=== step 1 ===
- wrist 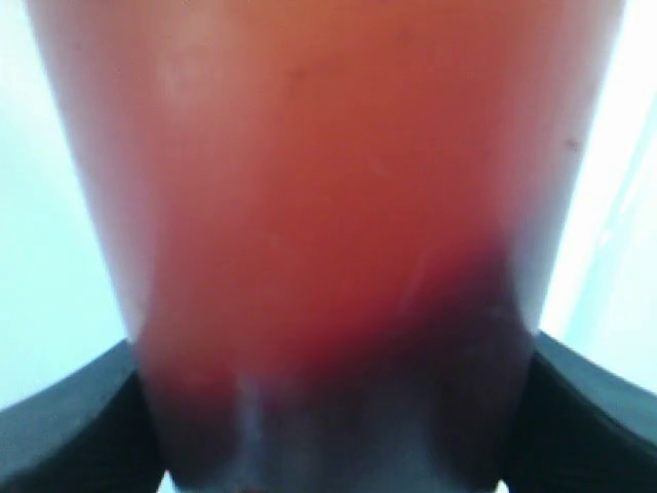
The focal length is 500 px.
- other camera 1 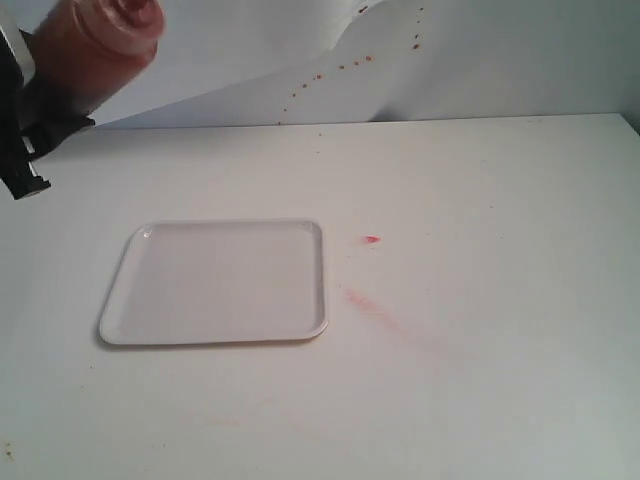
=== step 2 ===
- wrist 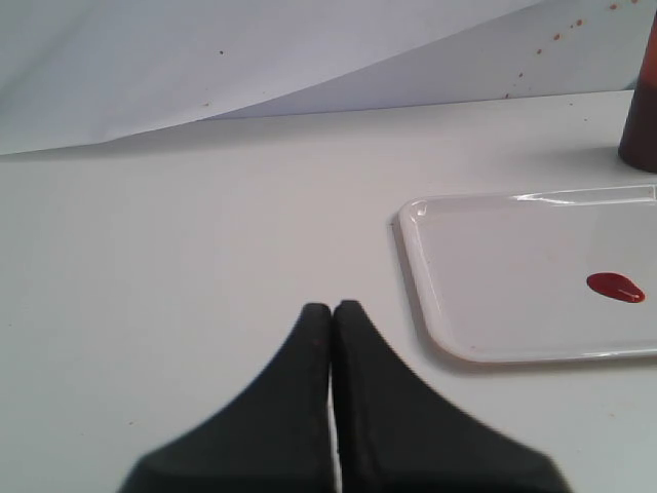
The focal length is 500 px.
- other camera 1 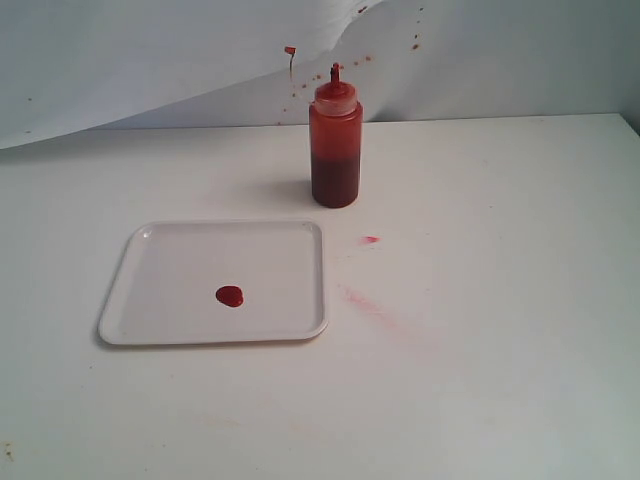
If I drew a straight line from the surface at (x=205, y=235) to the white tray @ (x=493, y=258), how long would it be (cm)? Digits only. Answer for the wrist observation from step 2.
25.6
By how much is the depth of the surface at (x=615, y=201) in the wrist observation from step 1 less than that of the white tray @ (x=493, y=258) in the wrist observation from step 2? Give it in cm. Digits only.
5.9
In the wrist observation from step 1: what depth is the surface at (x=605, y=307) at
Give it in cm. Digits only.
33.7
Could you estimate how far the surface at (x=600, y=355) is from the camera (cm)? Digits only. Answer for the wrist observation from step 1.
33.0
